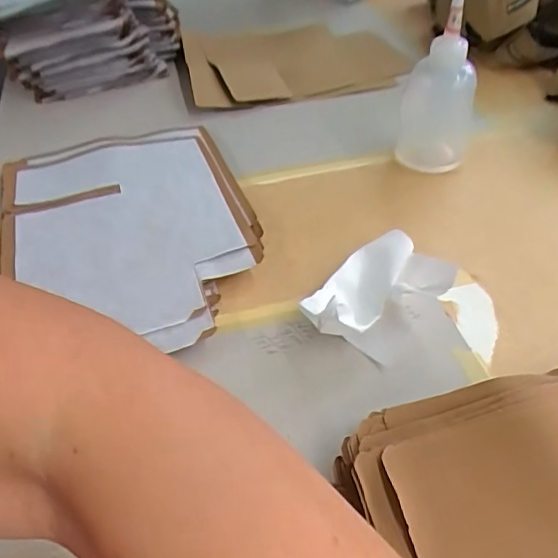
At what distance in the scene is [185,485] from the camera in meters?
0.138

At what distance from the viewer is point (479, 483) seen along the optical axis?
0.254 meters

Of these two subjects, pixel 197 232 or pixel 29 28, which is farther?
pixel 29 28

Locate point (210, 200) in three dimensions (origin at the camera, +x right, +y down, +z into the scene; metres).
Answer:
(-0.056, -0.064, 0.421)

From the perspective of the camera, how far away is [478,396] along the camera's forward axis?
28.3cm

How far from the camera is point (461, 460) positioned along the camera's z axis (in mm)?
262

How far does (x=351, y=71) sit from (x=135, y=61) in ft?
1.019

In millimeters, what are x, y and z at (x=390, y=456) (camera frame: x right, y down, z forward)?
(58, 93, 269)

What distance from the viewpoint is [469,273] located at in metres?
0.402

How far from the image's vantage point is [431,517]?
0.248 m

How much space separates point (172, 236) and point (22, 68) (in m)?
0.311

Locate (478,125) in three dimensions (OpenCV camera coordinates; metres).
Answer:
(0.199, -0.154, 0.517)

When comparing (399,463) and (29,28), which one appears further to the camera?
(29,28)

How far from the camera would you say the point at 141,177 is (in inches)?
18.75

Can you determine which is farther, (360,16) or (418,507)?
(360,16)

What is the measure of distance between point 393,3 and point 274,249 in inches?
19.74

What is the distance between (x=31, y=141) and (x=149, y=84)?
0.160 metres

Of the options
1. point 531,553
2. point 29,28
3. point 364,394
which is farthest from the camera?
point 29,28

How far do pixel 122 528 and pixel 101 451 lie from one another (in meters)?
0.020

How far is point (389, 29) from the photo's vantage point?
0.751 metres

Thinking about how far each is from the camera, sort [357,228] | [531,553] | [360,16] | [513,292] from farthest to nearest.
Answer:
[360,16]
[357,228]
[513,292]
[531,553]

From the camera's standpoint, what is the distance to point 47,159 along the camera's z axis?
0.515m

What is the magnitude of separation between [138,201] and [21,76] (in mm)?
255
